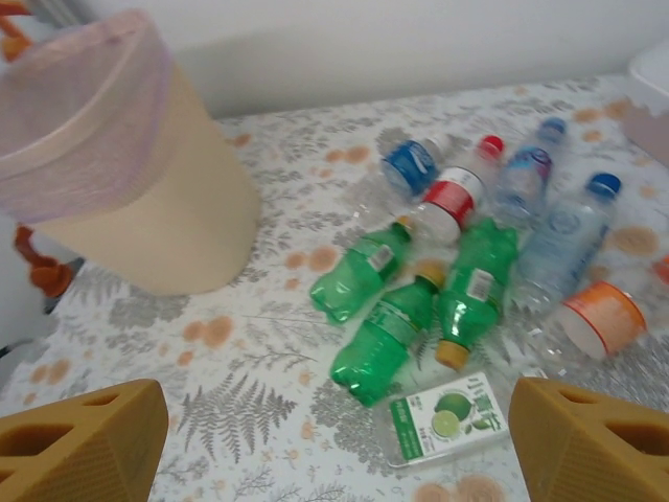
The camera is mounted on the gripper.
Query: Point to the table.
Result: (x=262, y=417)
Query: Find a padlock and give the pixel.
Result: not in frame
Query: Does the surface at (x=260, y=237) or the surface at (x=574, y=200) sit farther from the camera?
Result: the surface at (x=260, y=237)
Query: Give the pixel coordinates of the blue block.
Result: can't see any blue block
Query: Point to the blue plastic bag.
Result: no blue plastic bag in view
